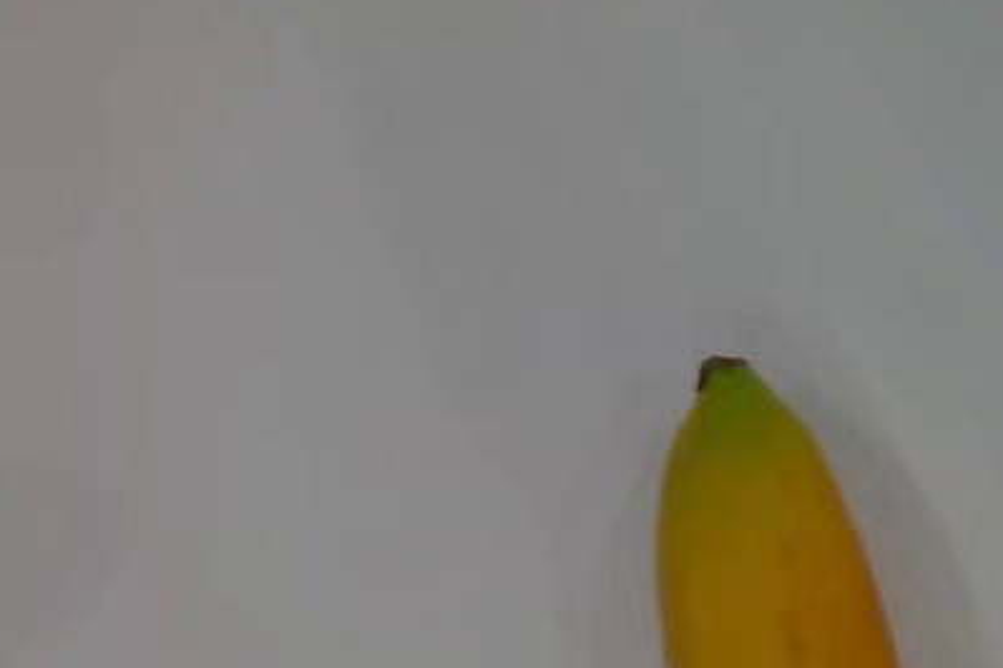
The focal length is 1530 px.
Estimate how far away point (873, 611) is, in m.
0.235
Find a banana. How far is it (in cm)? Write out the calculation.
Position in the image: (778, 646)
Edge pixels: (661, 609), (859, 553)
Apparent size = √((859 − 661)² + (609 − 553)²) = 206 px
Real size ≈ 3.2 cm
Distance from the camera = focal length × real size / apparent size = 1530 × 3.2 / 206 = 23.8 cm
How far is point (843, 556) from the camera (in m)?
0.238
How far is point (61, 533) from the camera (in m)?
0.286
